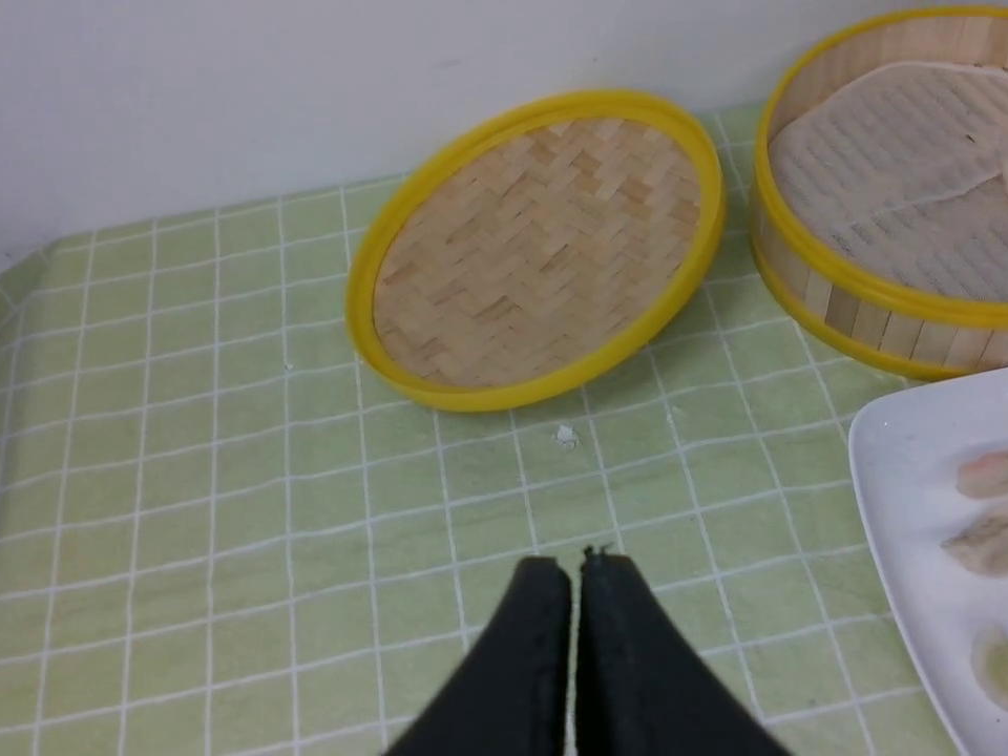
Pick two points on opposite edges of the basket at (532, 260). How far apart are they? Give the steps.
Physical size ≈ 25.7 cm
Edges: (359, 352), (715, 151)
Size in the image = √((715 - 359)² + (352 - 151)²) = 409 px
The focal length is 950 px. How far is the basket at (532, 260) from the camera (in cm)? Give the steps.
Depth = focal length × physical size / size in the image = 950 × 25.7 / 409 = 59.7 cm
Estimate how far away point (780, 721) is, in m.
0.478
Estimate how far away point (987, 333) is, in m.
0.526
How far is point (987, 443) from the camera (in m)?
0.537
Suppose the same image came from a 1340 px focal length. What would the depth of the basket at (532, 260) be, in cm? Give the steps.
Depth = focal length × physical size / size in the image = 1340 × 25.7 / 409 = 84.2 cm
